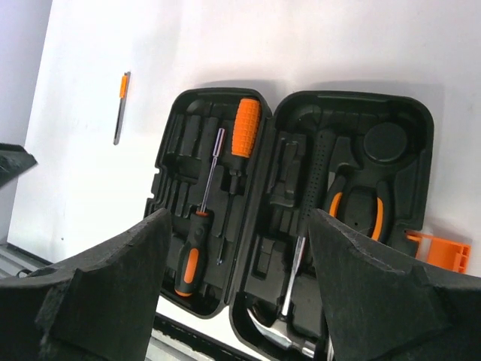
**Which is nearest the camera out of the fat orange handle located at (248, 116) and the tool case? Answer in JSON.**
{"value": "tool case"}

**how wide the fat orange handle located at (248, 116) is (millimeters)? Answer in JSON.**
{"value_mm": 25}

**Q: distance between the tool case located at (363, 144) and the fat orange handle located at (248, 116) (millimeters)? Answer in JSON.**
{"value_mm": 119}

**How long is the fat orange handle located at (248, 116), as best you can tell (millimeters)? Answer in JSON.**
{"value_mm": 60}

